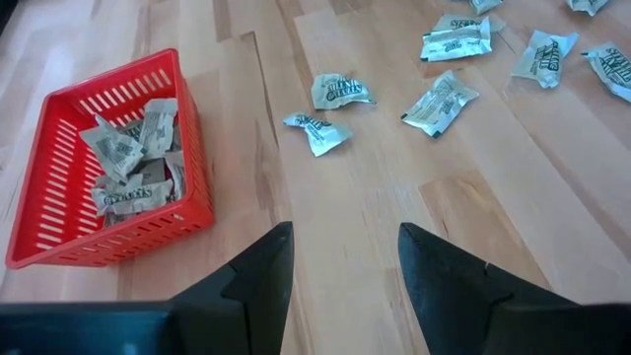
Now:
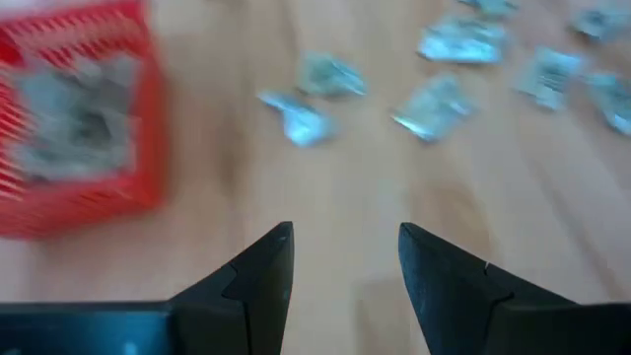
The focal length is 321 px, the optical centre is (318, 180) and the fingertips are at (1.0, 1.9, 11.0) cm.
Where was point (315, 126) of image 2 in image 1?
[333, 139]
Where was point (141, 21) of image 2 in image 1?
[178, 73]
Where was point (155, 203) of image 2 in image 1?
[207, 223]
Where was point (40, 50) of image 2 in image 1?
[102, 111]
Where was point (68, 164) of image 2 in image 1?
[133, 199]
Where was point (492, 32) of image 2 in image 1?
[486, 25]
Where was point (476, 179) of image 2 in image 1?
[485, 164]
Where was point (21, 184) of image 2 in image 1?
[98, 222]
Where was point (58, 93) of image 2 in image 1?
[118, 142]
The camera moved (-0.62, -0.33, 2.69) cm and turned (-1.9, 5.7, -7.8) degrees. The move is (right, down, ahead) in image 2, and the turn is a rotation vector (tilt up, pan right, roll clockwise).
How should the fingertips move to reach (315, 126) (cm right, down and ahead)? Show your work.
Same point in image 1: (333, 139)
Lens distortion: small
Without the rotation = (333, 139) rotated by (1.9, -5.7, 7.8) degrees = (307, 128)
Shift in x = 307 - 315 = -8 px, too small to triangulate
Estimated depth: about 20.8 cm
Right of the camera = (x - centre x) * depth / focal length = (315 - 318) * 20.8 / 321 = -0.2 cm
Down from the camera = (y - centre y) * depth / focal length = (126 - 180) * 20.8 / 321 = -3.5 cm
Offset = (right, down, depth) - fingertips = (-0.2, -3.5, 20.8) - (1.0, 1.9, 11.0) = (-1.2, -5.4, 9.8) cm
Between the fingers? no
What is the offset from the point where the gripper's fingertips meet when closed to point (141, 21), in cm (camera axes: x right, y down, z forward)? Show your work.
Same point in image 1: (178, 73)
Lens distortion: small
Without the rotation = (178, 73) rotated by (1.9, -5.7, 7.8) degrees = (154, 34)
Shift in x = 154 - 141 = 13 px
Pixels from centre = 154 - 318 = -164 px
Depth = (focal length * move right - pixels from centre * move ahead) / shift = (321 * (-0.62) - (-164) * 2.69) / 13 = (-199.02 - (-441.16)) / 13 = 242.14 / 13 = 18.6 cm
Right of the camera: about -10.4 cm
Down from the camera: about -9.4 cm
Offset = (right, down, depth) - fingertips = (-10.4, -9.4, 18.6) - (1.0, 1.9, 11.0) = (-11.4, -11.3, 7.6) cm
Between the fingers? no
